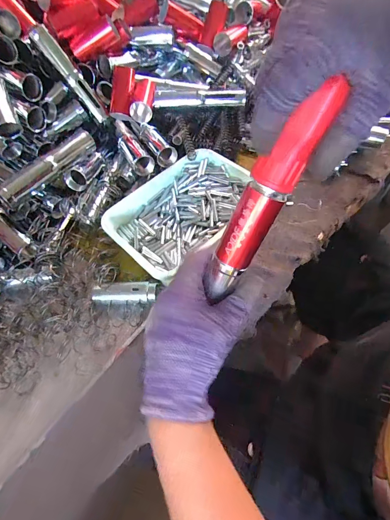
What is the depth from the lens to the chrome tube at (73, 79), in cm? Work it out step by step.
Edges: (32, 28), (106, 120)
Actual size parallel to the image plane ≈ 15.7 cm
Size in pixels = sqrt((106 - 32)^2 + (120 - 28)^2) = 118 px
Focal length ≈ 300 px
Distance = focal length * actual size / size in pixels = 300 * 15.7 / 118 = 39.9 cm
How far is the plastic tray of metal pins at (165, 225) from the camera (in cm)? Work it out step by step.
Edges: (128, 254), (232, 162)
Actual size parallel to the image plane ≈ 17.0 cm
Size in pixels = sqrt((232 - 128)^2 + (254 - 162)^2) = 139 px
Distance = focal length * actual size / size in pixels = 300 * 17.0 / 139 = 36.7 cm
